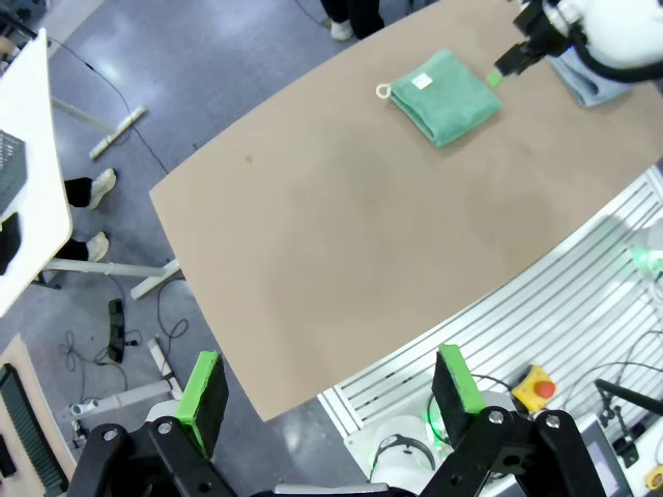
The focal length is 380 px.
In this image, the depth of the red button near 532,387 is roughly 67.7 centimeters.
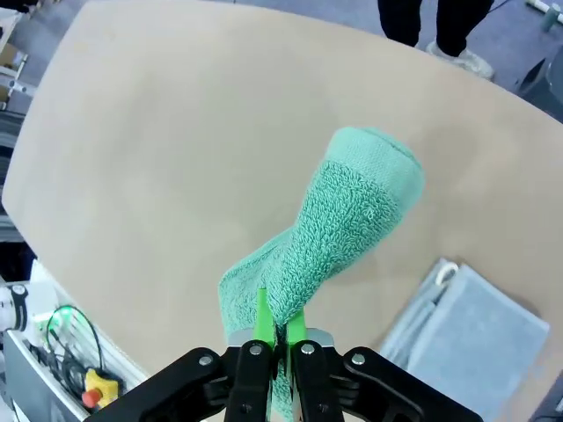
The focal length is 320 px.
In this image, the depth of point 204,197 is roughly 41.7 centimeters.
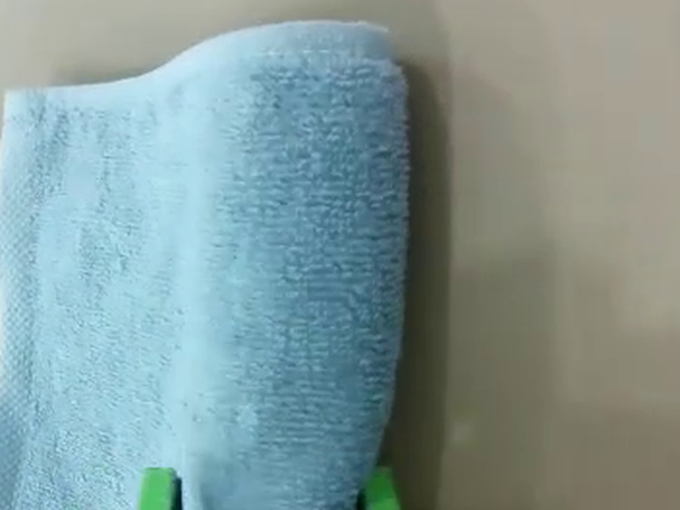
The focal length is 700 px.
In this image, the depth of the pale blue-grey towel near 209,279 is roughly 13.3 centimeters.
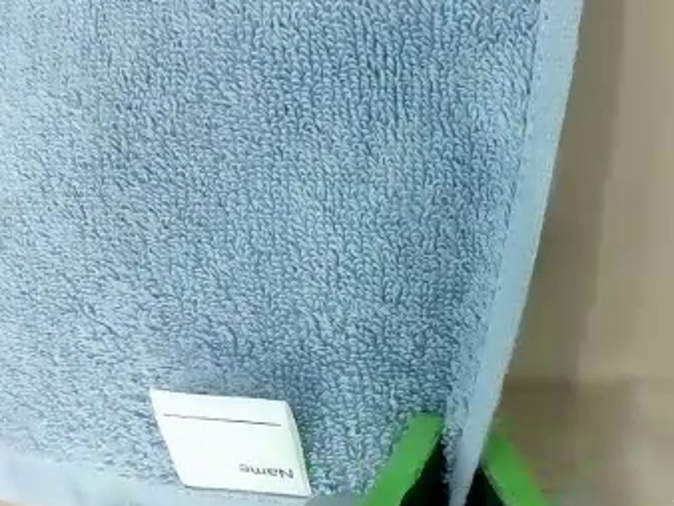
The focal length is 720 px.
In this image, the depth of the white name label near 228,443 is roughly 16.4 centimeters.
